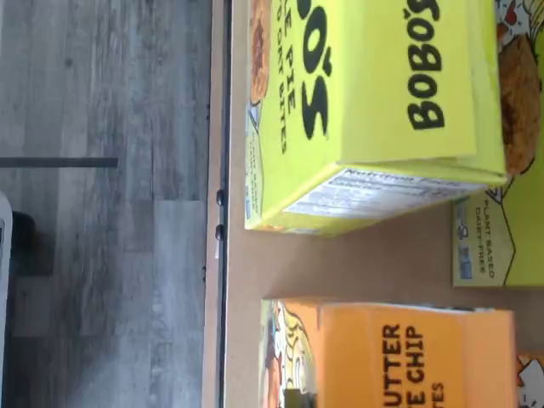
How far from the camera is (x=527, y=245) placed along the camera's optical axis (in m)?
0.226

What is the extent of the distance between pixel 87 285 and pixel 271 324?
800 millimetres

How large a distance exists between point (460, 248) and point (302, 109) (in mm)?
159

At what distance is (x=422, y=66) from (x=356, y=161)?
3.0cm

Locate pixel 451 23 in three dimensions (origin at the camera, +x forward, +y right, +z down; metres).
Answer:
(0.134, 0.045, -0.049)

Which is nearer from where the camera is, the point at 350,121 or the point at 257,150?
the point at 350,121

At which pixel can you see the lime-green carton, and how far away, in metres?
(365,86), 0.129 metres

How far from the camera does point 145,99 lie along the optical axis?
101.3 cm

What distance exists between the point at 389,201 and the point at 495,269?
109 millimetres

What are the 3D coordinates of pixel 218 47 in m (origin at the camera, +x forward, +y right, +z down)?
(0.974, -0.114, -0.314)

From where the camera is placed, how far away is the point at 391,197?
6.44 inches

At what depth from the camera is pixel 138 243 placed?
0.963m

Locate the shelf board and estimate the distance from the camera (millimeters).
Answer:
(339,264), 277 millimeters

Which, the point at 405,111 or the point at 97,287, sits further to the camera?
the point at 97,287

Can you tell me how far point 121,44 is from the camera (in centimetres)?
102.5

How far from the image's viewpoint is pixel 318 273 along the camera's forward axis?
275mm

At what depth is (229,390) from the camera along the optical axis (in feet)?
0.841

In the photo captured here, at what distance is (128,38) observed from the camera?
1.029 m
